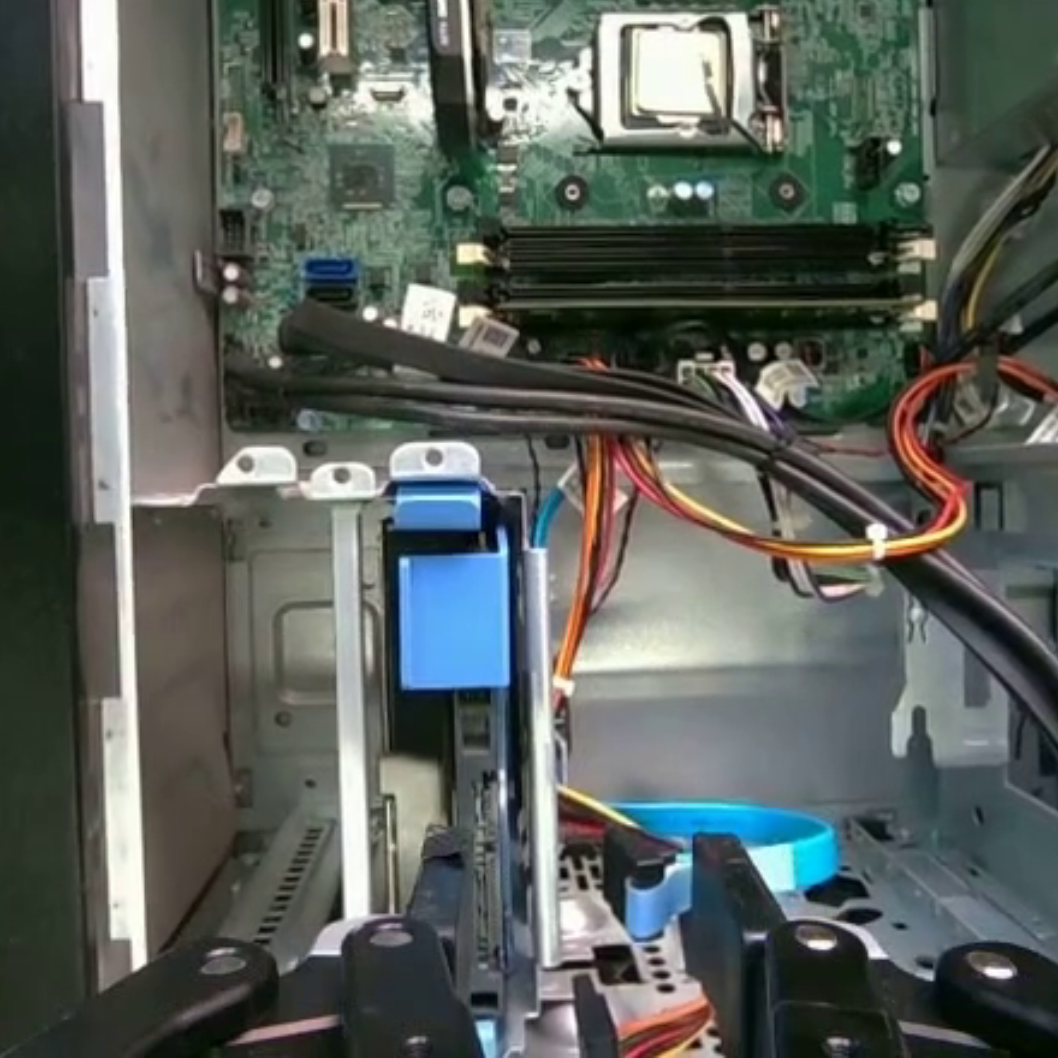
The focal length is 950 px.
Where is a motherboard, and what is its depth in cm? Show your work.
Location: (616, 131)
Edge pixels: (220, 161), (924, 161)
Size in pixels = 924 − 220 = 704 px
Real size ≈ 24.4 cm
Depth = focal length × real size ÷ size in pixels = 950 × 24.4 ÷ 704 = 32.9 cm
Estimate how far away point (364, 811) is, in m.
0.188
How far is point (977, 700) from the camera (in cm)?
29.2
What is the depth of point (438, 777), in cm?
19.0
